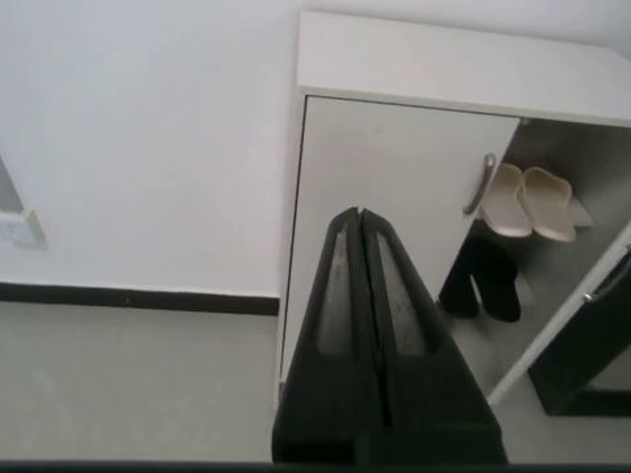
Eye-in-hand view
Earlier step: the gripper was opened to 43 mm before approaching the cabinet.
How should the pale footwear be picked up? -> Grip it gently by the edge.
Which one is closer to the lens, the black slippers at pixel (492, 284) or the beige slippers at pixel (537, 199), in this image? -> the beige slippers
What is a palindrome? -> A palindrome is a word or phrase that reads the same forwards and backwards.
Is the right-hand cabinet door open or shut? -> Open
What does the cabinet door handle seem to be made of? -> It seems to be made of metal.
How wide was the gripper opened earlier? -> 43 mm
